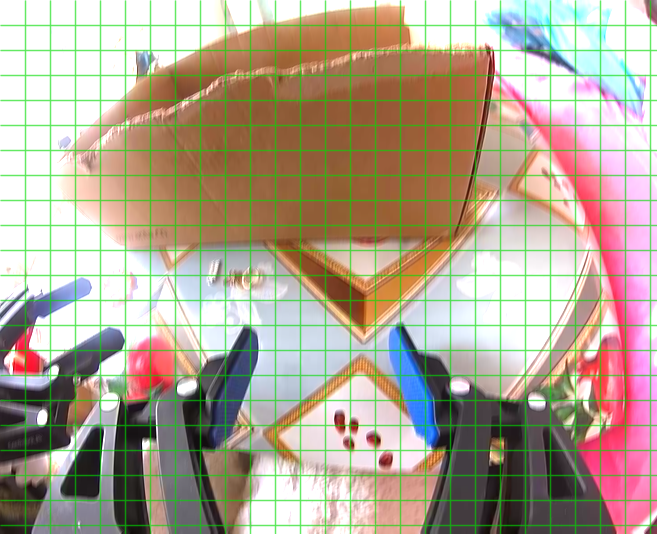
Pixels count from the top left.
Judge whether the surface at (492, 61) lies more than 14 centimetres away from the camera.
no
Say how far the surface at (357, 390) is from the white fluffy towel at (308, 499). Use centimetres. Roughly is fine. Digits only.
6
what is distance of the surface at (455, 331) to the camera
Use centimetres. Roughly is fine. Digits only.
13
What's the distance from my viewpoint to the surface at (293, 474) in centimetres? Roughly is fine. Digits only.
11
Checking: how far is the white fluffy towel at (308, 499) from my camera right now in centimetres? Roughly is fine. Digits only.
10
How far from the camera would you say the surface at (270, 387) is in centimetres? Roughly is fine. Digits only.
13
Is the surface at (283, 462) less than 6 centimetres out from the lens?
no
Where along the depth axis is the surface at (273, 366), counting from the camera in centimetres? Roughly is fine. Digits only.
14
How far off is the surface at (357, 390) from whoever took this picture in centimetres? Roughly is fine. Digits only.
12
